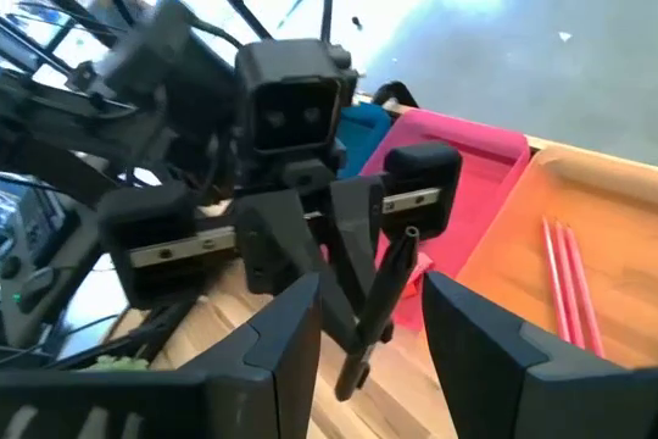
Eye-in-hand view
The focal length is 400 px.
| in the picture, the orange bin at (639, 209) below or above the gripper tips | above |
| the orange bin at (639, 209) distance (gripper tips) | 16.6 in |
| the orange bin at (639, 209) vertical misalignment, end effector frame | down by 2.9 in |
